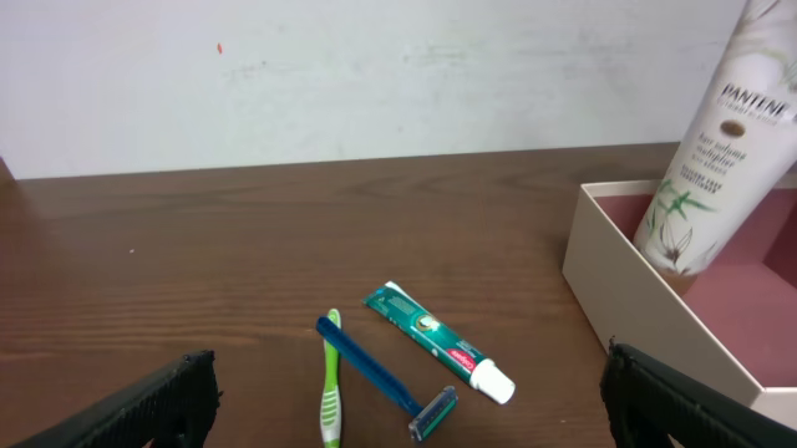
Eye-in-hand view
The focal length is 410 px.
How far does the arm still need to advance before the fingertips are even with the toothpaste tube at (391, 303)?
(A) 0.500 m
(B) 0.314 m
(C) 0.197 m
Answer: C
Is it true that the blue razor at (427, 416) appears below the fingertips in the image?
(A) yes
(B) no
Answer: A
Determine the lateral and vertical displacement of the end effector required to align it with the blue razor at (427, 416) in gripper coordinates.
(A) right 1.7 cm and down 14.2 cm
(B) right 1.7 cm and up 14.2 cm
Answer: A
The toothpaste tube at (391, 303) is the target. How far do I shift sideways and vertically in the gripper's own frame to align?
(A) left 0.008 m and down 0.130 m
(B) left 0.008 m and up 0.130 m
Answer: A
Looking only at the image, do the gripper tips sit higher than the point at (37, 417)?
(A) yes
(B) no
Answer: A
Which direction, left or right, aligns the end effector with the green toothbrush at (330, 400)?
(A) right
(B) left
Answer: B
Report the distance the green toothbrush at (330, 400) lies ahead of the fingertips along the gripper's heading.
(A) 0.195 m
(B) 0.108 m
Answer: B
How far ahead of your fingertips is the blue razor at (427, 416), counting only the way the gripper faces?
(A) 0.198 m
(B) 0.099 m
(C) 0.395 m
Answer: B
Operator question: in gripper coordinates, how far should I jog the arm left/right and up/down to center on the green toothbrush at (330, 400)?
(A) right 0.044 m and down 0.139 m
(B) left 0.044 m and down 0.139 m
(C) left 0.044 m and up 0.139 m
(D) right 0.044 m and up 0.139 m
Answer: B
